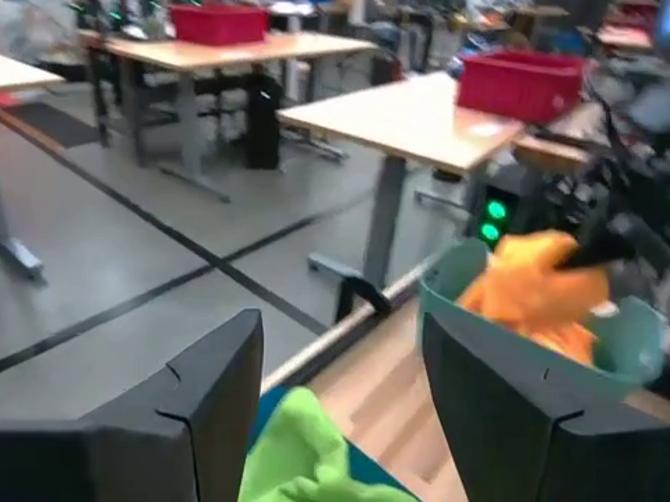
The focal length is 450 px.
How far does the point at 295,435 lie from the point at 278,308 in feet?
5.32

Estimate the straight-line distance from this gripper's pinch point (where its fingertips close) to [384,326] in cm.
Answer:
59.8

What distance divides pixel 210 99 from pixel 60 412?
2943 millimetres

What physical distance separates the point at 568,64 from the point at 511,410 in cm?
241.2

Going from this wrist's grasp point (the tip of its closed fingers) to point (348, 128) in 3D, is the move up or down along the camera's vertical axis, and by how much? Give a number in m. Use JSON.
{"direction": "up", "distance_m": 0.456}

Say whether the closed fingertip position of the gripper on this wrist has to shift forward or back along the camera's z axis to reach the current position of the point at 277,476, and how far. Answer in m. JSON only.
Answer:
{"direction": "forward", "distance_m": 0.304}

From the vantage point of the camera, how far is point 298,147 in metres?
3.95

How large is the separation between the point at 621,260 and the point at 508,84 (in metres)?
1.60

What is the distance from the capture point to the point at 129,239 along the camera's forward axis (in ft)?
7.93

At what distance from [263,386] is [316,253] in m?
1.93

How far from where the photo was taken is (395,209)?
185.7 centimetres

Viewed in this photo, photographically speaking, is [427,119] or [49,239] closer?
[427,119]

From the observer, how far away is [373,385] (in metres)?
0.59

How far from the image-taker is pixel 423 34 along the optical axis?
16.783 feet

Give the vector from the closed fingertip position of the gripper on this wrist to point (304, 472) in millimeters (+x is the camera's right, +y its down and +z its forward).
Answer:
(-31, 182, 298)

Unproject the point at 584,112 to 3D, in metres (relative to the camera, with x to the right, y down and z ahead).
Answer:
(1.054, -0.589, 1.977)

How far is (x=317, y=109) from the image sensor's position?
5.986ft

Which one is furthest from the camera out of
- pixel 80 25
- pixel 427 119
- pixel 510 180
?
pixel 80 25

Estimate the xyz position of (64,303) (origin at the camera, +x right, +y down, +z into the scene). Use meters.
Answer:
(-1.201, 0.233, 1.927)

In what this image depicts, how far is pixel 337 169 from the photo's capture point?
3.58m

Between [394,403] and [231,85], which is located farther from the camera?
[231,85]

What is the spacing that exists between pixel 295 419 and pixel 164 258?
6.727ft

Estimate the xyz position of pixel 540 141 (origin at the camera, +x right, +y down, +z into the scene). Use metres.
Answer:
(0.748, -0.399, 1.693)

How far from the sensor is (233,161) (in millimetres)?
3518

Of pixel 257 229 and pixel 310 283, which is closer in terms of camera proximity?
pixel 310 283

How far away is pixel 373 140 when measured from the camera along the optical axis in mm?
1534

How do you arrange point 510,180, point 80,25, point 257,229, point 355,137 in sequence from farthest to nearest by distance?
point 80,25, point 257,229, point 510,180, point 355,137
